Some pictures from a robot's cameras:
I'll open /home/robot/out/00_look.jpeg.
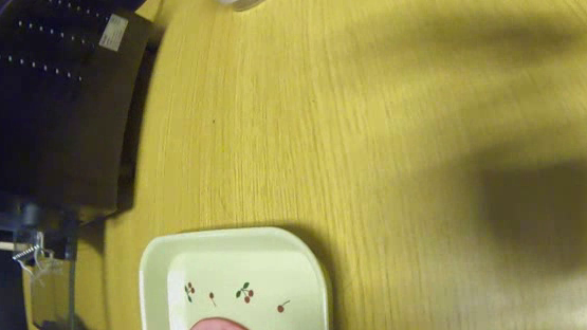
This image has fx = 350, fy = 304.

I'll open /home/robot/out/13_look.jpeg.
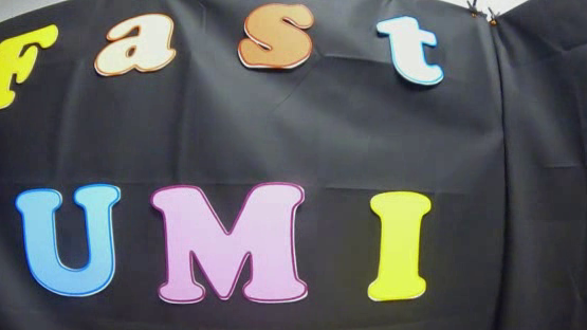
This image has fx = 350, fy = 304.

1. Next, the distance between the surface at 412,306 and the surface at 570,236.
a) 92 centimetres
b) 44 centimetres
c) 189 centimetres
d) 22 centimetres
b
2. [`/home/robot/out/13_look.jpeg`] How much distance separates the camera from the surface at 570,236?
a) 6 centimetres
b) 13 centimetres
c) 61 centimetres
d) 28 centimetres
c
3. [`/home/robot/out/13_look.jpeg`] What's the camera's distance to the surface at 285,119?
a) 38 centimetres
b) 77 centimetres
b
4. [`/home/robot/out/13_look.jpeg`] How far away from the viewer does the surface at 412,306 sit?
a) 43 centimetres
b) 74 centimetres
b
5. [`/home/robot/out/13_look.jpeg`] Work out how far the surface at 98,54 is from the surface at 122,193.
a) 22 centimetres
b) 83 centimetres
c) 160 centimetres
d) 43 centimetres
d
